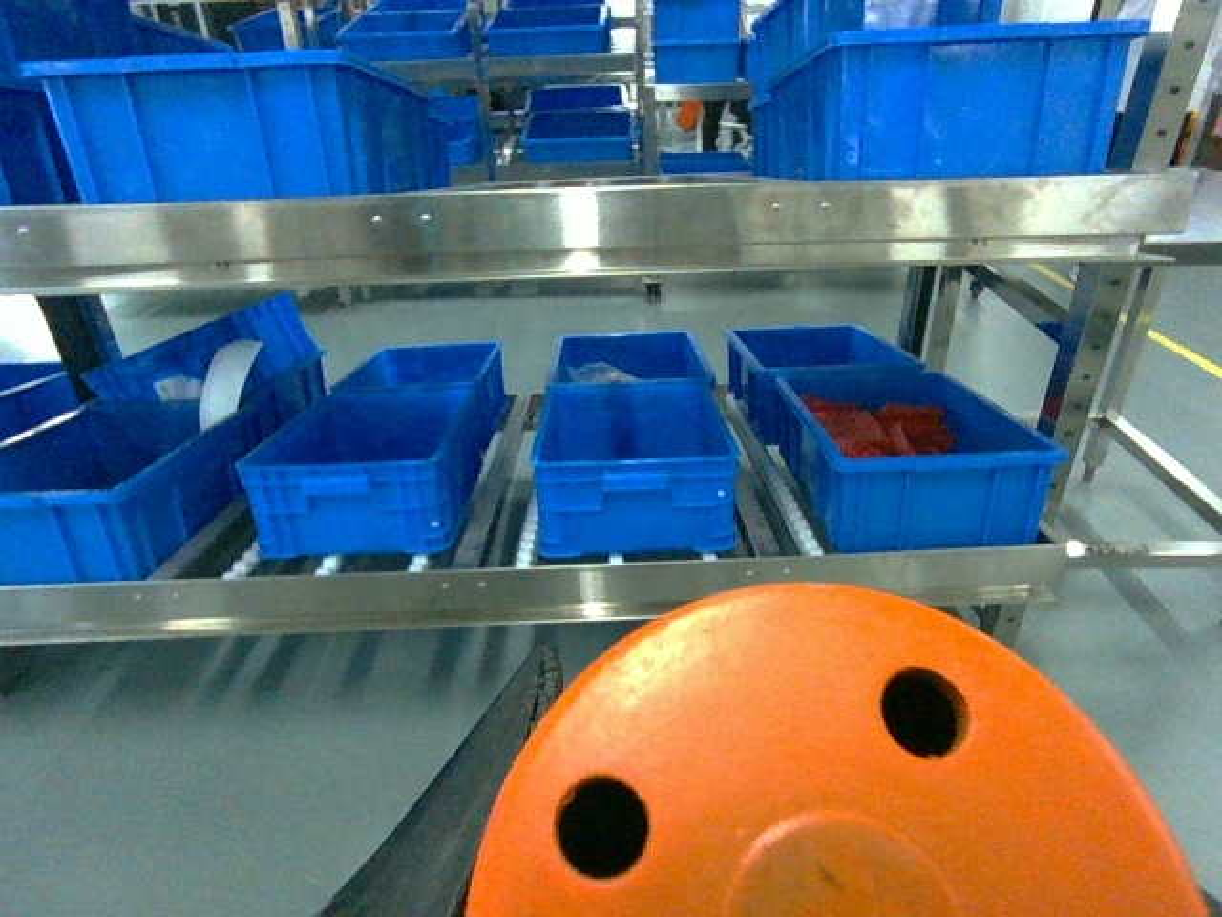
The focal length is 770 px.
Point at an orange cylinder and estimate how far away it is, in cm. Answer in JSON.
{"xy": [787, 749], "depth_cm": 7.2}
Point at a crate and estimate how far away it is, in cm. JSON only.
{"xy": [978, 495], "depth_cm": 117.6}
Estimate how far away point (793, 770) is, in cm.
7.1
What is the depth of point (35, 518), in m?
1.123
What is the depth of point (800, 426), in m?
1.407
